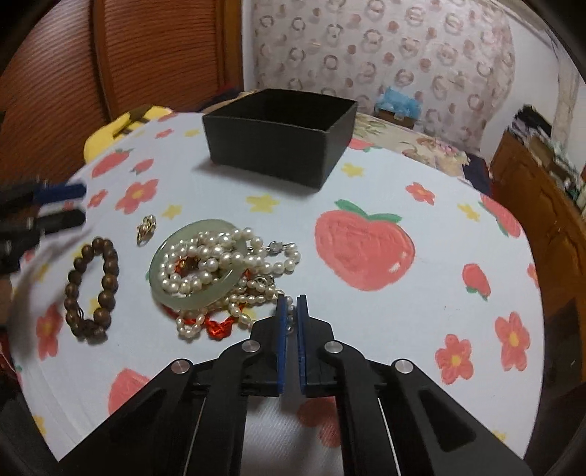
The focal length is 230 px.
Quick one: depth of the spot at (473, 276)? Answer: 14.3 centimetres.
Could you estimate how much farther the spot at (186, 66) is from the camera than the spot at (408, 176)? Answer: 53.4 centimetres.
What's the 3D distance the spot at (408, 176) to the spot at (336, 319)? Answer: 18.8 centimetres.
Is it the spot at (336, 319) or the spot at (125, 96) that's farther from the camera? Answer: The spot at (125, 96).
